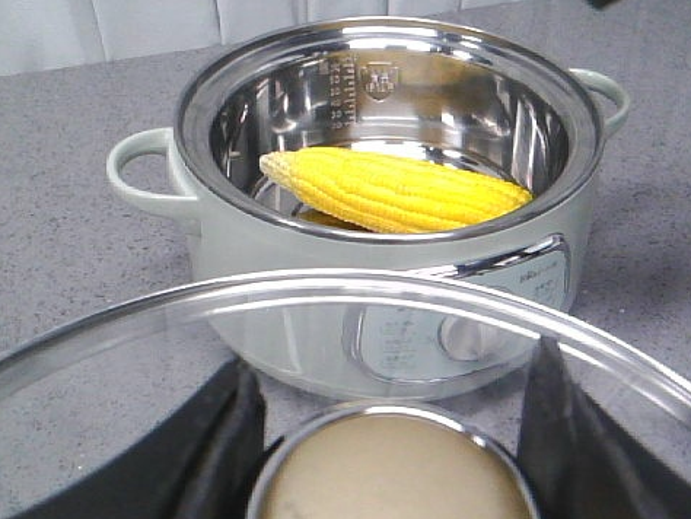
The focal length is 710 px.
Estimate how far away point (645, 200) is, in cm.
56.8
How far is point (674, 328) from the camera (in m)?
0.463
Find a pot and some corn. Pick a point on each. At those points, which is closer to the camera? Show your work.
Pot: at (417, 88), depth ≈ 49.5 cm
Corn: at (382, 193), depth ≈ 41.8 cm
Compare the depths: 41.8 < 49.5
Closer to the camera: corn
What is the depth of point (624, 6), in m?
0.864
